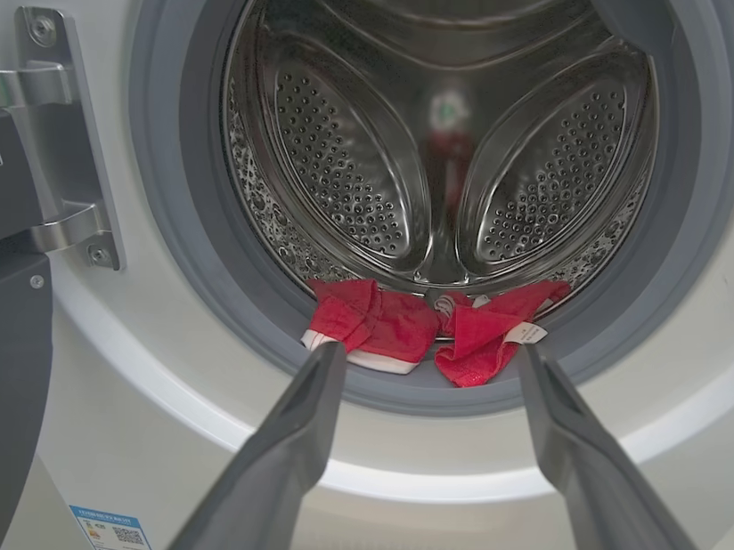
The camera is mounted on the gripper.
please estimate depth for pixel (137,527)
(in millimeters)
About 428 millimeters
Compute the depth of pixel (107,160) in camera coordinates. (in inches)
About 10.7 inches
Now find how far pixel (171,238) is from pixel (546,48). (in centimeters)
About 42.6 centimeters
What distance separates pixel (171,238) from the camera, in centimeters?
About 28.5 centimeters
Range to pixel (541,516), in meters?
About 0.336 meters
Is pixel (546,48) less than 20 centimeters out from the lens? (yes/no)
No
